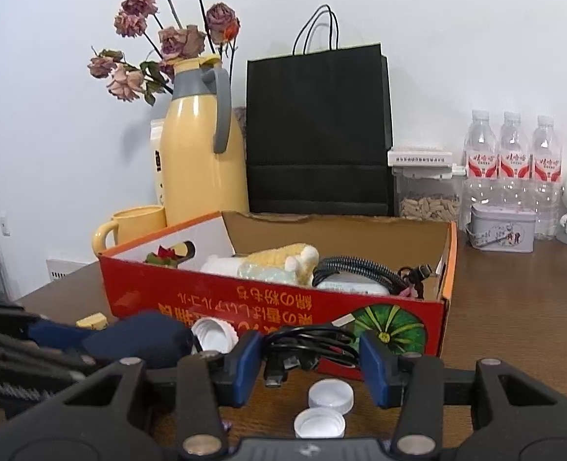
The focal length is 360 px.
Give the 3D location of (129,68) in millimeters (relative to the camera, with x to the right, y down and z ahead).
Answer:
(-293, -306, 594)

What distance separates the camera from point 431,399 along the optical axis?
0.221ft

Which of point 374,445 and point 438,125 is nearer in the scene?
point 374,445

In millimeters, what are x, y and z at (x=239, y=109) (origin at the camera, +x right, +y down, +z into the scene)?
(-85, -228, 659)

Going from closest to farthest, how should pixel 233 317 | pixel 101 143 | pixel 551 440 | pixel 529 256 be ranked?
pixel 551 440 < pixel 233 317 < pixel 529 256 < pixel 101 143

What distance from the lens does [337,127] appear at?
0.581 meters

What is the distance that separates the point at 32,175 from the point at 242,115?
986 millimetres

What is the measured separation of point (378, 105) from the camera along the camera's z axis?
53.6 cm

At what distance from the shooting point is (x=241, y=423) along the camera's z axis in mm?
208

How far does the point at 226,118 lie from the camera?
19.41 inches

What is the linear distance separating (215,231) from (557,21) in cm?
73.7

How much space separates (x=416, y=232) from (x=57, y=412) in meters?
0.414

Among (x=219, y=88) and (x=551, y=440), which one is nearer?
(x=551, y=440)

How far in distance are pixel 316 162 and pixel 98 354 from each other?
19.54 inches

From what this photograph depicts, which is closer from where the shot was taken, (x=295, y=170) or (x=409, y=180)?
(x=409, y=180)

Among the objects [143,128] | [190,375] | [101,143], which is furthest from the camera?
[101,143]

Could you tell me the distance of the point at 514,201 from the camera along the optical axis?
541mm

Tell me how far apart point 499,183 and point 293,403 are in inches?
20.85

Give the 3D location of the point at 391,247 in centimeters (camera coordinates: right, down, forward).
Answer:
(13.2, 2.1, 43.3)

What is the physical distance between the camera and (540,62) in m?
0.501

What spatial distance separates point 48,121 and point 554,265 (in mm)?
1415

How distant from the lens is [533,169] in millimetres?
518

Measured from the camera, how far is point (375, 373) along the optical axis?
9.8 cm
